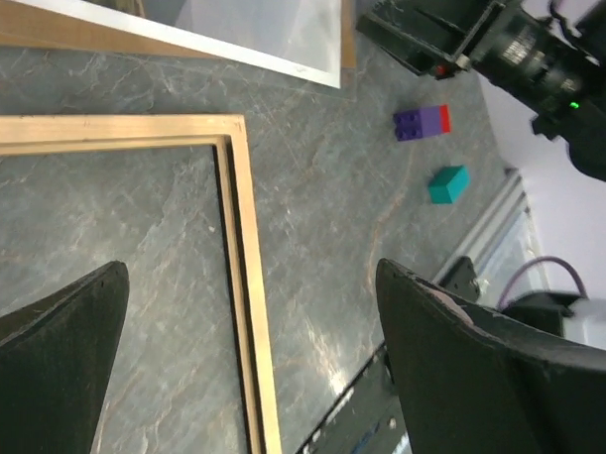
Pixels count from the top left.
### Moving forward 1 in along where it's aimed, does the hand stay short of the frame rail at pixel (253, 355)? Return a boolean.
True

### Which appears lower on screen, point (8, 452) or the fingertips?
Point (8, 452)

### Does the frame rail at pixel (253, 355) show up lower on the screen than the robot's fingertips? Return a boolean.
True

